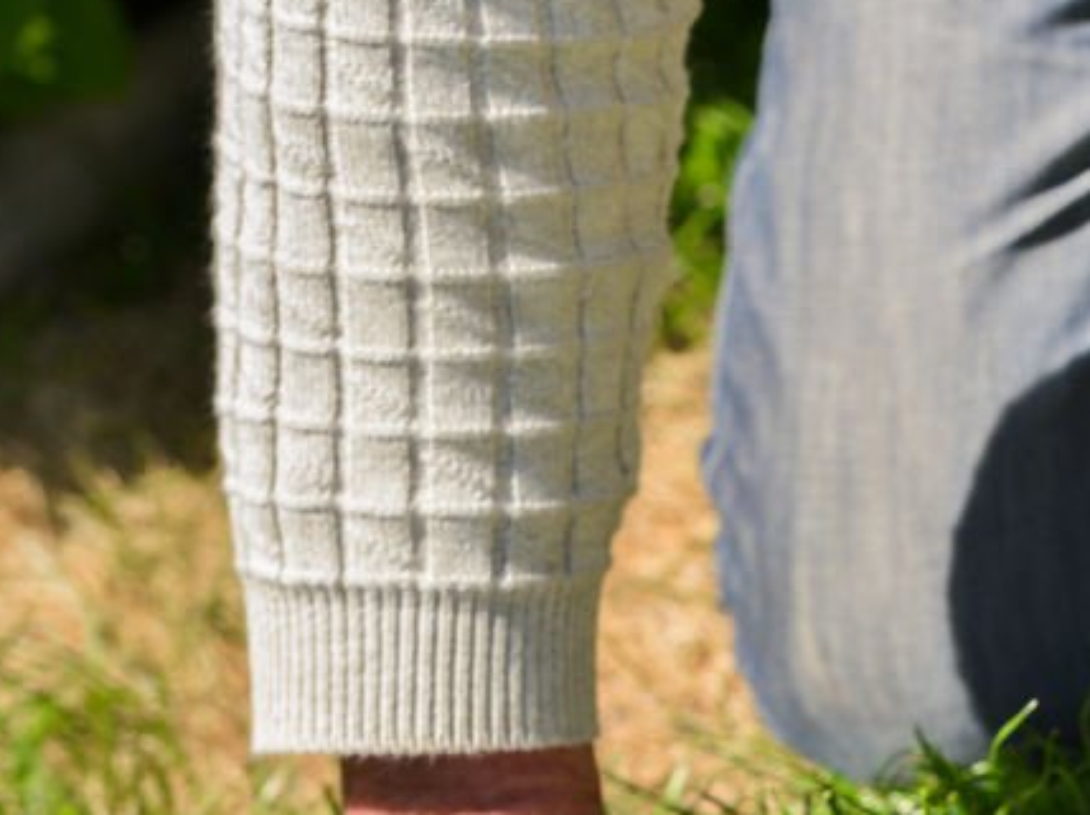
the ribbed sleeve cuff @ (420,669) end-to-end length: 9 centimeters
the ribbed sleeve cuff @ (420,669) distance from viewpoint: 103 centimeters
